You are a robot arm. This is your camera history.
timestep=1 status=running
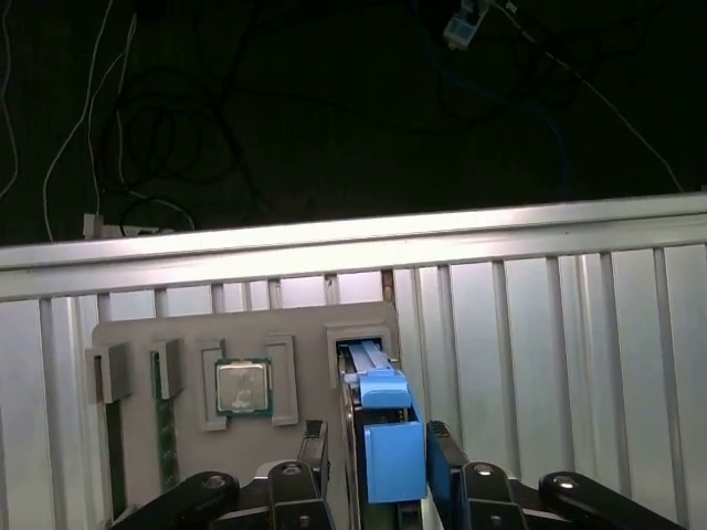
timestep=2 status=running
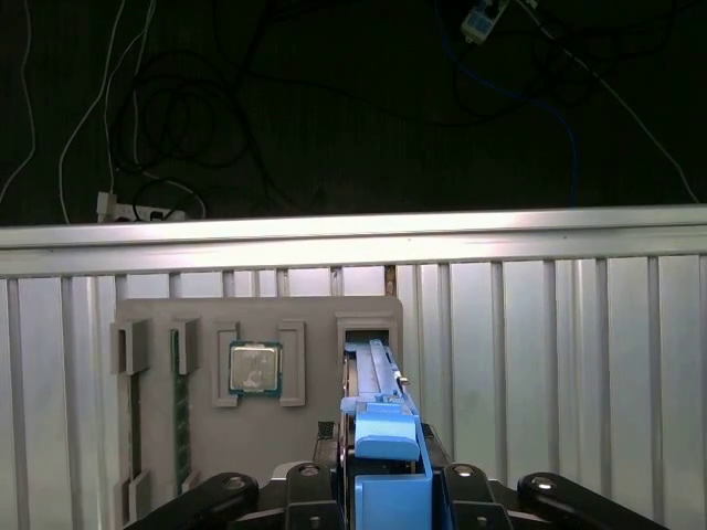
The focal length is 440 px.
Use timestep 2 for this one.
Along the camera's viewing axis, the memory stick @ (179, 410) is 30 cm out.
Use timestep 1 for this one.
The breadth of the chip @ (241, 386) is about 4 cm.
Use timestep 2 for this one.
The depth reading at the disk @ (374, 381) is 19 cm.
